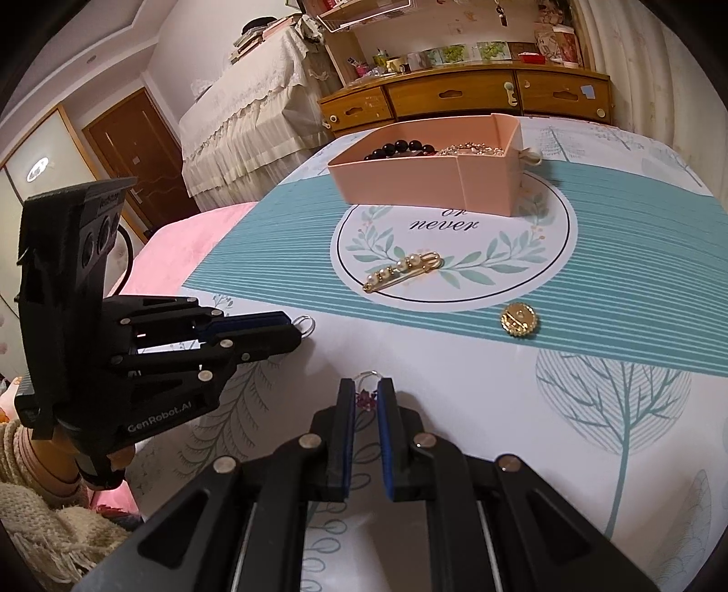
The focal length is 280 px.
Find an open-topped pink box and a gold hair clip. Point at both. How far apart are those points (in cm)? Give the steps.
Open-topped pink box: pixel (483, 183), depth ≈ 17.1 cm
Gold hair clip: pixel (415, 264), depth ≈ 17.8 cm
Offset in the image plane ≈ 8.0 cm
Depth offset = 17.8 - 17.1 = 0.7 cm
Distance = sqrt(offset in the image plane^2 + depth offset^2) = sqrt(8.0^2 + 0.7^2) = 8.0 cm
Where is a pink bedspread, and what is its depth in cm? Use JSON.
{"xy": [178, 247], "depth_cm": 91.6}
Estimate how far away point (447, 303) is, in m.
0.15
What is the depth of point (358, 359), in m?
0.15
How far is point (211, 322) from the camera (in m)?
0.15
